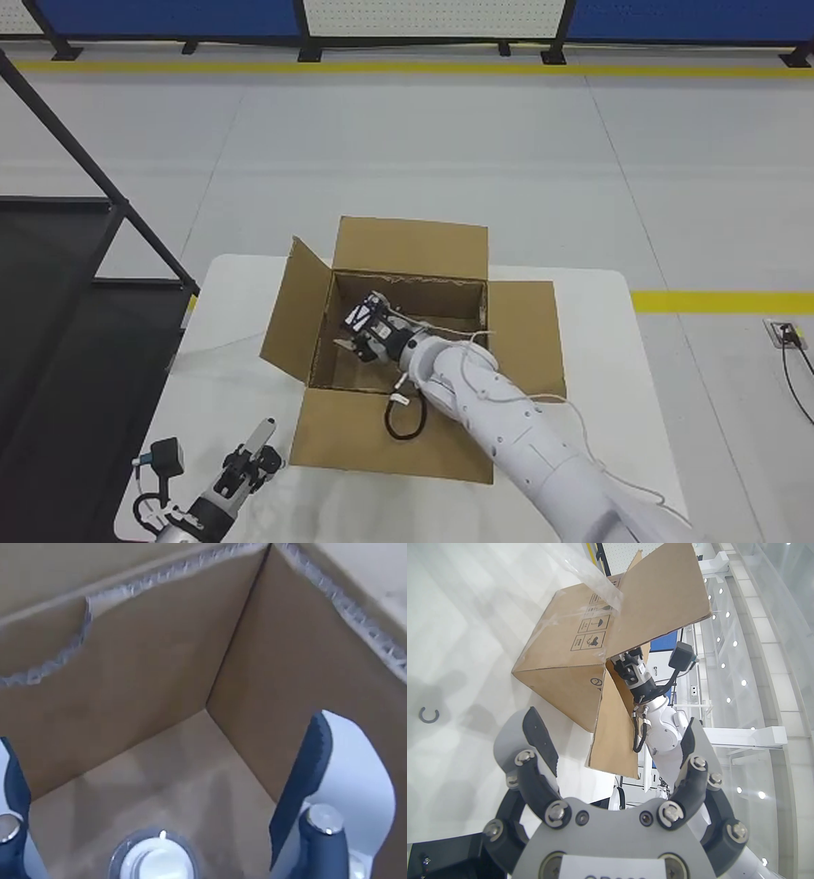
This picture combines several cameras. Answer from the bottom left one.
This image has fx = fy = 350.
Query: Tell me the distance from the viewpoint to point (21, 607). (in cm) Digits only.
Result: 11.3
Query: How far is point (345, 773) from where the picture was taken? (in cm) Digits only.
Result: 8.6
Query: What is the depth separation between point (324, 858) and point (148, 807), the farther of the two? (in cm) Digits only.
Result: 16.4
Query: Tell me which of point (22, 630) and point (400, 872) sits nearer to the lens.
Result: point (22, 630)
Query: Point (270, 623) — depth? (in cm) Digits only.
Result: 18.0
